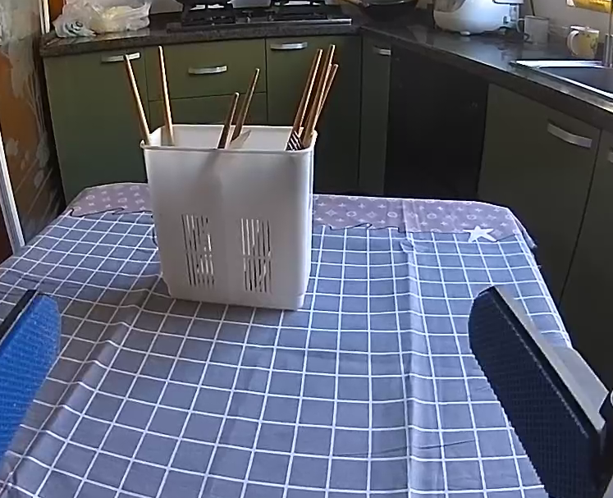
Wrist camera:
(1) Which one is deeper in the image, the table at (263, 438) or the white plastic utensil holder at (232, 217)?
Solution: white plastic utensil holder
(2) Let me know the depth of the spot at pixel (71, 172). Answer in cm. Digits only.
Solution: 189.7
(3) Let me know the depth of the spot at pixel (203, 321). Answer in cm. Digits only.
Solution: 45.3
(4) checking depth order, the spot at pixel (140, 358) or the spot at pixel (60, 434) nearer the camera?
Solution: spot at pixel (60, 434)
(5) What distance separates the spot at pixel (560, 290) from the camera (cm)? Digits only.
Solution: 102.5
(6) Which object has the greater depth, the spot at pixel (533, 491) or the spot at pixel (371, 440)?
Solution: spot at pixel (371, 440)
